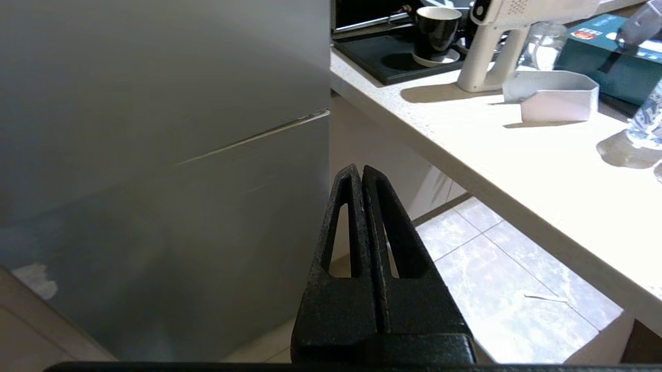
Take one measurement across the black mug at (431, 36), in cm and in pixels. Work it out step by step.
Real size ≈ 8.0 cm
Endpoints: (416, 35), (454, 38)
Size in the image = √((454 - 416)² + (38 - 35)²) = 38 px
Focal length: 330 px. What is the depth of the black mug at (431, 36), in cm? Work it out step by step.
Distance = focal length × real size / size in the image = 330 × 8.0 / 38 = 69.5 cm
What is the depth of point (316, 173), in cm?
80.9
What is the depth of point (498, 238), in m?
1.494
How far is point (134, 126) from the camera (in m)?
0.516
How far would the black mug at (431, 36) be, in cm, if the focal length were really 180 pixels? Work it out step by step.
Distance = focal length × real size / size in the image = 180 × 8.0 / 38 = 37.9 cm
